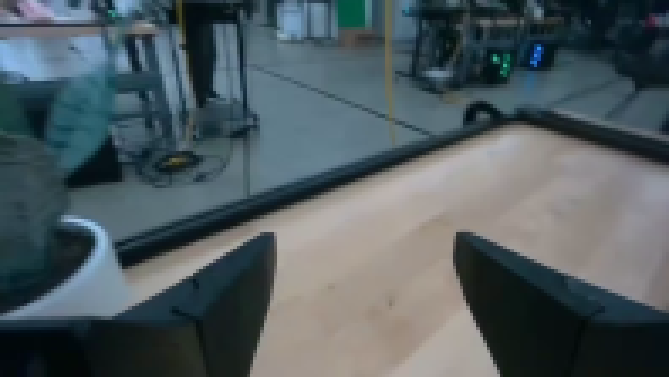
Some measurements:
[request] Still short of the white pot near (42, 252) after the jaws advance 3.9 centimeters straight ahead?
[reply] Yes
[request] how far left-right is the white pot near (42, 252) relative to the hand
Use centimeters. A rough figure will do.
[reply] Left: 17 centimeters
